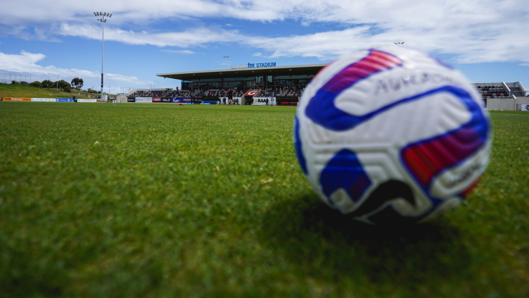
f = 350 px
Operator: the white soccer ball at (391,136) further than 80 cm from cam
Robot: No
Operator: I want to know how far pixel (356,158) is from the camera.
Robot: About 39.5 cm
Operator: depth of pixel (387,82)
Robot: About 39.4 cm
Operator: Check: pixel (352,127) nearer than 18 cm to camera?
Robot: No
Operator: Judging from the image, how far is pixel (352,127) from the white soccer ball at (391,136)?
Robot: About 4.3 cm
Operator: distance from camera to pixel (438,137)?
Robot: About 36.9 cm
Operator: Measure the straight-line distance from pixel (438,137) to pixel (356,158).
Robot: About 8.7 cm
